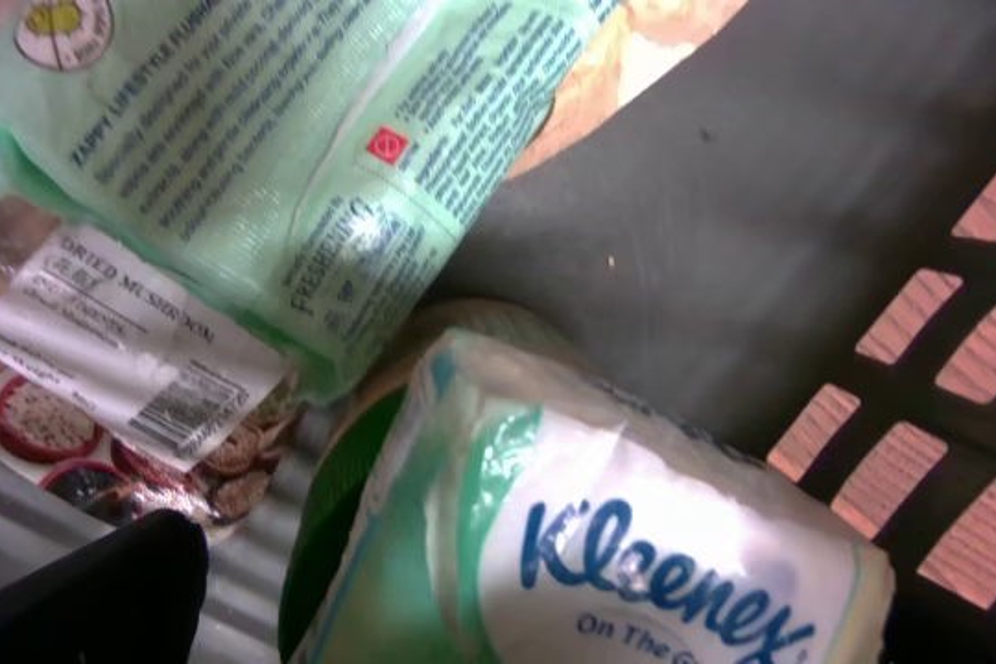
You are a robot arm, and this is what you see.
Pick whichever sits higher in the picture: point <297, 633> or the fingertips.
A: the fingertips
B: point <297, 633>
A
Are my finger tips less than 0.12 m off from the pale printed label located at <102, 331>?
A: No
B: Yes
B
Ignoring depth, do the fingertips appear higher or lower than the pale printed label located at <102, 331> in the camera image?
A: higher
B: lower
B
